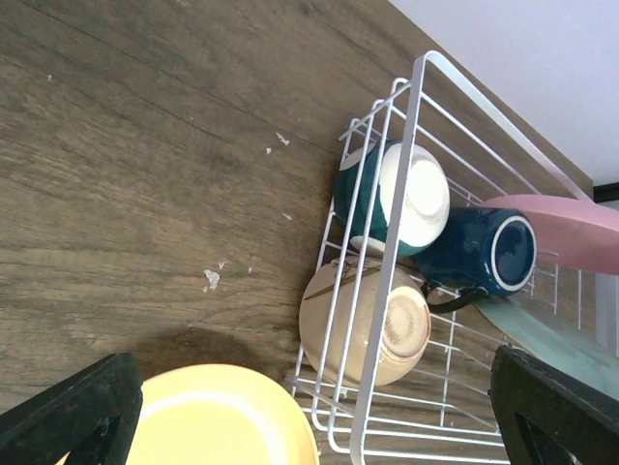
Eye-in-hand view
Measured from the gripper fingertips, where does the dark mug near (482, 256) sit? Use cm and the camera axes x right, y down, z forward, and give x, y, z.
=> (14.9, -1.7, 24.1)
